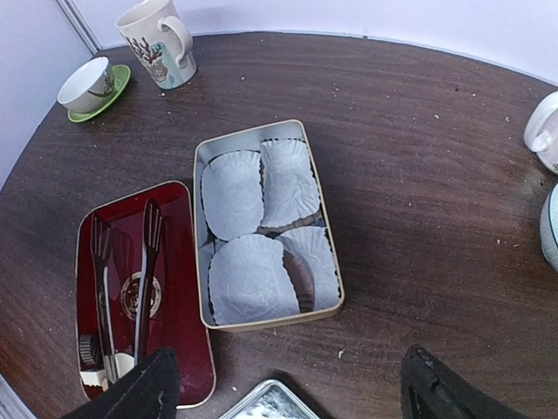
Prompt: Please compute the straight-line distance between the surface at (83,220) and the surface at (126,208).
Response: about 66 mm

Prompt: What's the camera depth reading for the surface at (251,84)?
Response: about 406 mm

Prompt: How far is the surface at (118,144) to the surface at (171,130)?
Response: about 97 mm

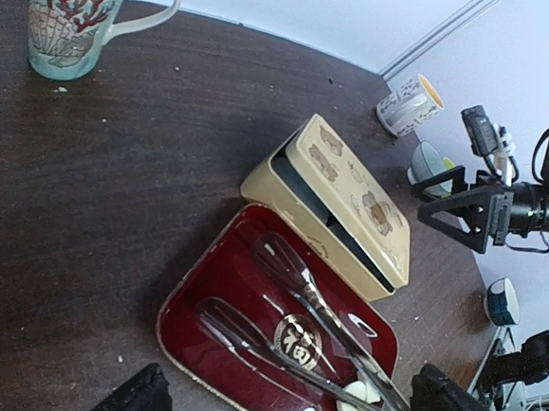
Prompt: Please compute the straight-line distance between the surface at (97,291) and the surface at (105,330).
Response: about 29 mm

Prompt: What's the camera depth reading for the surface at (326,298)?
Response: about 309 mm

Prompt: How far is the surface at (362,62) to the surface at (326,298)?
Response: about 647 mm

